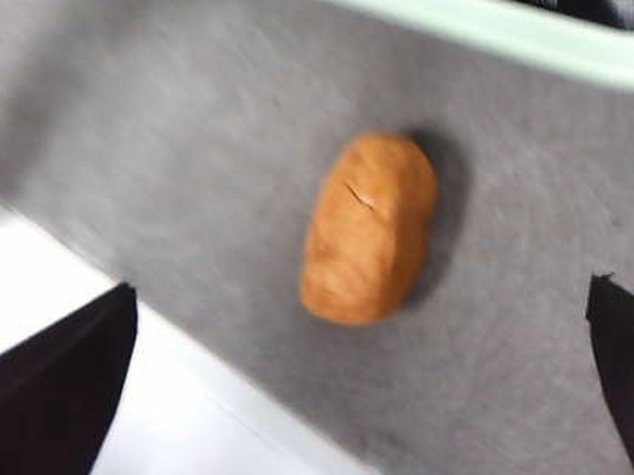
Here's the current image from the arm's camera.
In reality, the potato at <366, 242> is 6 cm wide.
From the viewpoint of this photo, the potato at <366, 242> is 32 cm away.
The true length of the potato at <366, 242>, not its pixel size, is 9 cm.
